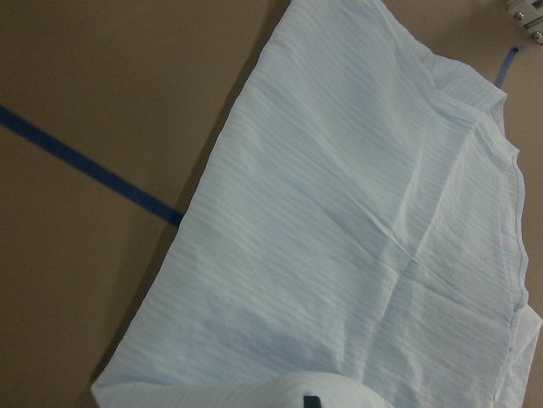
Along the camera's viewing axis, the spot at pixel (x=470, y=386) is 369mm out.
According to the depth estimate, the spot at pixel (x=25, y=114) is 250mm from the camera.
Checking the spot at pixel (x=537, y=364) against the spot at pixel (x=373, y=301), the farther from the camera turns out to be the spot at pixel (x=537, y=364).
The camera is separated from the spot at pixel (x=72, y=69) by 263mm.
